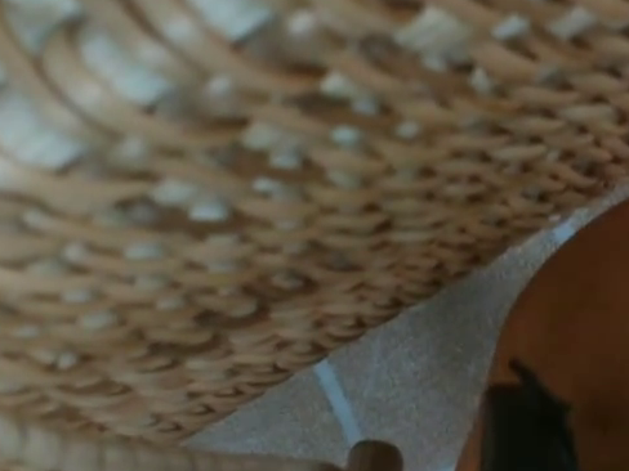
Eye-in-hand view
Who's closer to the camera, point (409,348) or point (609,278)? Point (609,278)
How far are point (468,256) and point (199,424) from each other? About 5.9 cm
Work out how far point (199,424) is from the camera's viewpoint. About 20.1 cm
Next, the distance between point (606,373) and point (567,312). About 1.0 cm
